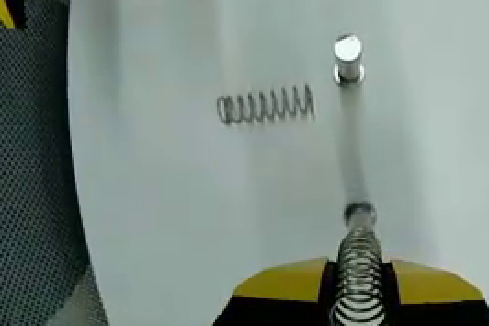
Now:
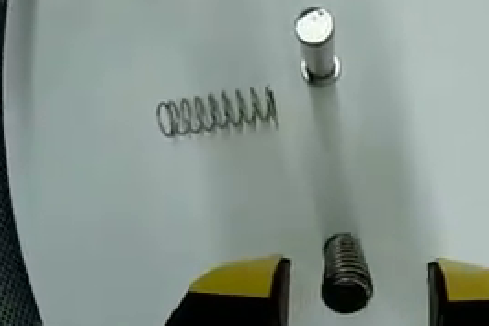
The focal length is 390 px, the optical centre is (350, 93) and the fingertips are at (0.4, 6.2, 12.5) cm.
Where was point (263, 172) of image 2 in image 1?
[302, 157]
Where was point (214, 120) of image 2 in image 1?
[263, 112]
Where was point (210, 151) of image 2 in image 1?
[258, 137]
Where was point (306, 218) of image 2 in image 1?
[336, 202]
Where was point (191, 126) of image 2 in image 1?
[244, 115]
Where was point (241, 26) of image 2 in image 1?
[285, 35]
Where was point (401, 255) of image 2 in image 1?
[409, 242]
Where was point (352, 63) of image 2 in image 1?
[373, 68]
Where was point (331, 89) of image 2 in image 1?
[358, 90]
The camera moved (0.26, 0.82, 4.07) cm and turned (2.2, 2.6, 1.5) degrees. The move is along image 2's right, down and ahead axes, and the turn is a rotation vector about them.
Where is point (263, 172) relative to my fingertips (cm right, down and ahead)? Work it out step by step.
In image 1: (302, 157)
Lens distortion: too large to triangulate
Depth by eye: about 16.3 cm
Right of the camera: about -3.8 cm
Down from the camera: about 3.4 cm
From the fingertips = (right, down, depth) - fingertips = (-3.8, 3.4, 16.3) - (0.4, 6.2, 12.5) = (-4.2, -2.8, 3.8) cm
If I closed now, would that point be between the fingertips? no
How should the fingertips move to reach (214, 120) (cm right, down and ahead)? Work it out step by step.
In image 1: (263, 112)
Lens distortion: too large to triangulate
Depth by eye: about 16.5 cm
Right of the camera: about -6.1 cm
Down from the camera: about 1.2 cm
From the fingertips = (right, down, depth) - fingertips = (-6.1, 1.2, 16.5) - (0.4, 6.2, 12.5) = (-6.5, -5.0, 4.0) cm
If I closed now, would that point be between the fingertips? no
